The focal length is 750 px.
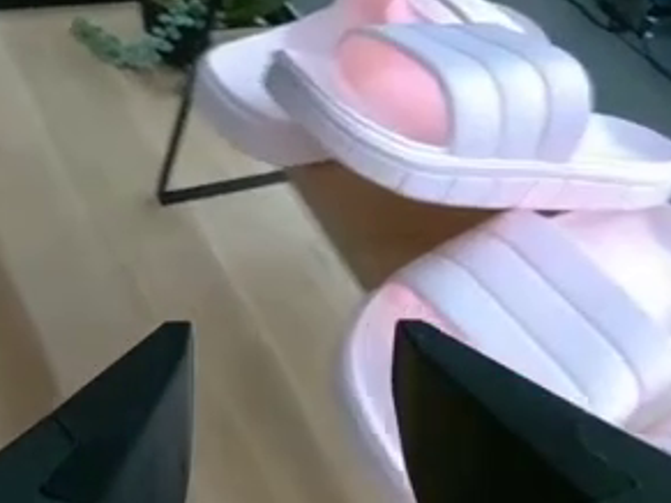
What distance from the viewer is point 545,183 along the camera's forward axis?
1.097ft

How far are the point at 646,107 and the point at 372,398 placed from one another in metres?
2.739

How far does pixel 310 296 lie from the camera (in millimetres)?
532

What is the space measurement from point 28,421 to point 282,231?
23.5 centimetres

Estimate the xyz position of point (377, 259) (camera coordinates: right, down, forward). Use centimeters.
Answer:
(1.8, 0.3, 35.4)

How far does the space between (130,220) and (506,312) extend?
1.004 ft

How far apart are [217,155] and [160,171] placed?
0.075 m

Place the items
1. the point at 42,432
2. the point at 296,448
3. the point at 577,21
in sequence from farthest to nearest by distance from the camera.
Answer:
the point at 577,21
the point at 296,448
the point at 42,432

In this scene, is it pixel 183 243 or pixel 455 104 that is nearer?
pixel 455 104

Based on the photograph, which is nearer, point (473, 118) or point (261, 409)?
point (473, 118)

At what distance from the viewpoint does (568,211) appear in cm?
37.6

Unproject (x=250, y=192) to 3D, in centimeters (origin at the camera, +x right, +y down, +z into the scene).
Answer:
(-6.8, -4.6, 57.5)

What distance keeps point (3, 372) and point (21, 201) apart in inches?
5.21

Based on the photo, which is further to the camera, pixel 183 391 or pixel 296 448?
pixel 296 448

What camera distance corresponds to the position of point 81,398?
0.250 feet

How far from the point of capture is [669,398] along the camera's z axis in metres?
0.300

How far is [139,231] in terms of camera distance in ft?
1.674

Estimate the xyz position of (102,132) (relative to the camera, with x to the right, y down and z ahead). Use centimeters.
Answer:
(-18.1, -9.2, 55.7)

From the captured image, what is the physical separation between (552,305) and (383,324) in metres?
0.063

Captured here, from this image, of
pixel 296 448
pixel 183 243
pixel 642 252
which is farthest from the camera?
pixel 183 243

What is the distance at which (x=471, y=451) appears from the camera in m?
0.084

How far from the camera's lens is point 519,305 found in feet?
0.968

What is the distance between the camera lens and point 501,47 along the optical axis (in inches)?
12.58
